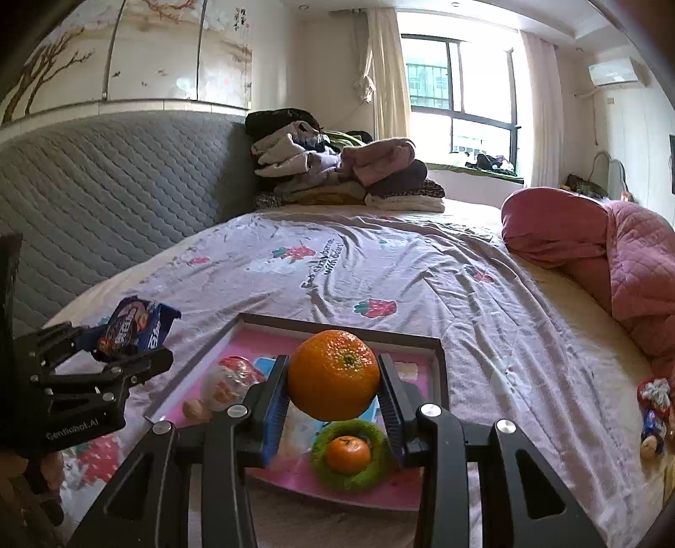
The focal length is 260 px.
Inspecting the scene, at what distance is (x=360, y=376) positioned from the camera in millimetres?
99

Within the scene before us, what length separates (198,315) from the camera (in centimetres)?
42.0

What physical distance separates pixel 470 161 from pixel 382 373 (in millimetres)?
3231

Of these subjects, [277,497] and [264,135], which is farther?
[264,135]

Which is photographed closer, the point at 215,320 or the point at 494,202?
the point at 215,320

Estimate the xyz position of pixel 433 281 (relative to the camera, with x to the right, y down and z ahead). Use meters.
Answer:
(0.201, -0.028, 0.506)

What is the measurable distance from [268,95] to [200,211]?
1.50 metres

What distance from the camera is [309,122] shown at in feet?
4.01

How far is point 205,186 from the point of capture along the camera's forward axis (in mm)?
983

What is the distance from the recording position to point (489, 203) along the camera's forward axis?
2.35m

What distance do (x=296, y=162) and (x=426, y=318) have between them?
1081mm

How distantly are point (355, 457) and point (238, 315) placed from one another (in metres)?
0.29

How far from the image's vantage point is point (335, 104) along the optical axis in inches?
87.48

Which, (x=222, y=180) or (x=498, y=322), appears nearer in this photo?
(x=498, y=322)

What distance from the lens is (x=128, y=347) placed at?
0.14 m

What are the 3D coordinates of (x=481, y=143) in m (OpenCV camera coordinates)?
(1.913, -1.988, 2.567)

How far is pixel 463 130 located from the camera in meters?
2.57
